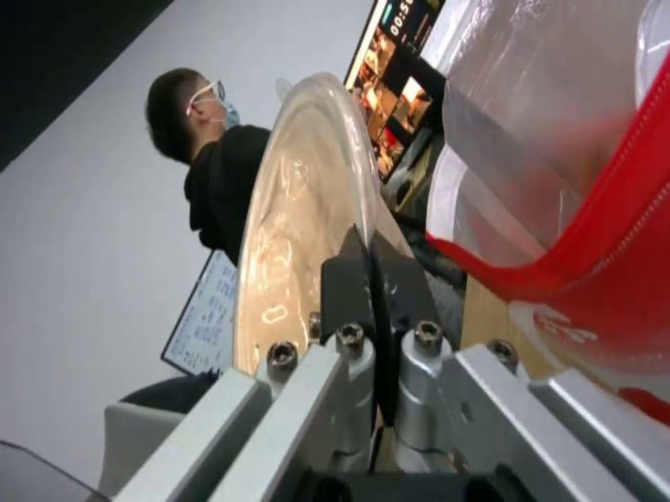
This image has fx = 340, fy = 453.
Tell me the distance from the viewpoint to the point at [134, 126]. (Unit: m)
2.95

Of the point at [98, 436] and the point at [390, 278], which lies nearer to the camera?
point at [390, 278]

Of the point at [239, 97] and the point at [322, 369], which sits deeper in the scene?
point at [239, 97]

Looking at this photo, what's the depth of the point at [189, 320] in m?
2.38

